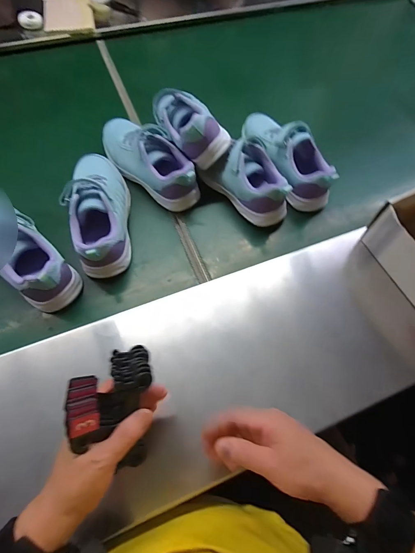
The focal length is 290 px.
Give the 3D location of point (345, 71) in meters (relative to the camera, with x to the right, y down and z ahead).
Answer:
(0.374, -0.556, 0.783)

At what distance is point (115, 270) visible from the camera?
454 mm

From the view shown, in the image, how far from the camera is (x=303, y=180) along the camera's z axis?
0.50 meters

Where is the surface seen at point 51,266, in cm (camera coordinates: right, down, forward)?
(-21.2, -1.3, 39.2)

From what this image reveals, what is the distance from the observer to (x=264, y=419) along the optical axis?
27.9 centimetres

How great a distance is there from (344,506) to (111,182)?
0.52m

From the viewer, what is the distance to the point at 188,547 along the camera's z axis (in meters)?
0.30

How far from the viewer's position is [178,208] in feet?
1.72

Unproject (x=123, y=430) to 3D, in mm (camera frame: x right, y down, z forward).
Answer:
(-76, 139, 261)

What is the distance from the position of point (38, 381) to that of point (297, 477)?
33.6cm

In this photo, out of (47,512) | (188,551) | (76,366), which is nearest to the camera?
(47,512)

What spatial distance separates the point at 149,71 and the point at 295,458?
0.95m

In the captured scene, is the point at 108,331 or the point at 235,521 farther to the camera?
the point at 108,331

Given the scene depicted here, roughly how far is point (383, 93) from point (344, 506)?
0.86 metres

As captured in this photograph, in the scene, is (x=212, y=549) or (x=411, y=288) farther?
(x=411, y=288)

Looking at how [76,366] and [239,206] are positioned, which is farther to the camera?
[239,206]

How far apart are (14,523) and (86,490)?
0.06 meters

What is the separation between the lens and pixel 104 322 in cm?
42.0

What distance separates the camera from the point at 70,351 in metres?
0.40

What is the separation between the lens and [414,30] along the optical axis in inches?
38.81

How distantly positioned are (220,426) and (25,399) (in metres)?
0.27

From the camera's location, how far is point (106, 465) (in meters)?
0.25

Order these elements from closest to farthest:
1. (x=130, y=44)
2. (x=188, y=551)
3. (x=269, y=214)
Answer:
(x=188, y=551) < (x=269, y=214) < (x=130, y=44)
